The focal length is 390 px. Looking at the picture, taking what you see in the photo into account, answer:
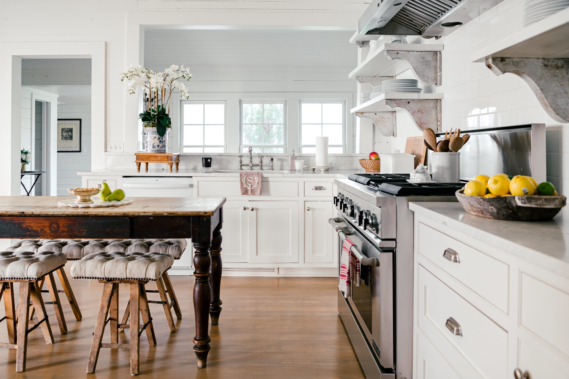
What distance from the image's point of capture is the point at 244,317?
9.10 ft

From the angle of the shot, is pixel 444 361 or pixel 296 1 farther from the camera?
pixel 296 1

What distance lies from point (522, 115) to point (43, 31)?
4654mm

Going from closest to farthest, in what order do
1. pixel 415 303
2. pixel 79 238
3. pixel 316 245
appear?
pixel 415 303, pixel 79 238, pixel 316 245

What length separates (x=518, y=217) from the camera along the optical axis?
3.84 feet

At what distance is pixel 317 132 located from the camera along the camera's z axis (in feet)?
24.0

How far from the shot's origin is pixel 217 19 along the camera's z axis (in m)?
4.16

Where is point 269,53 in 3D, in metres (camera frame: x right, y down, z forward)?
(-0.25, -2.31, 6.60)

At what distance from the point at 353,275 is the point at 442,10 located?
1538mm

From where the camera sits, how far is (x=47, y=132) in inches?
305

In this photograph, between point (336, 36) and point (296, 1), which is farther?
point (336, 36)

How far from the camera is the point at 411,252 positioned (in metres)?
1.60

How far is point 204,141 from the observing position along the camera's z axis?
7.27m

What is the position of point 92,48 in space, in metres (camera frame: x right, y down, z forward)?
(-2.08, -1.52, 4.21)

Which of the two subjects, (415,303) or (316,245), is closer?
(415,303)

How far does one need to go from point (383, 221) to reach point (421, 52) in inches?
61.8

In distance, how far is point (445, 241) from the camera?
129 cm

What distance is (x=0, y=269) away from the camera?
1.99 m

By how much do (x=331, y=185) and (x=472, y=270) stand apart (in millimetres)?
2636

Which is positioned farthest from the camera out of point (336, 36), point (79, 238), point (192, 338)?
point (336, 36)

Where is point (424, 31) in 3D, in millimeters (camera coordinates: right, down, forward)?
(886, -998, 2469)

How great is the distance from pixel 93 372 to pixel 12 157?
11.2 feet

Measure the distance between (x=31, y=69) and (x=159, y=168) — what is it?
13.7 ft
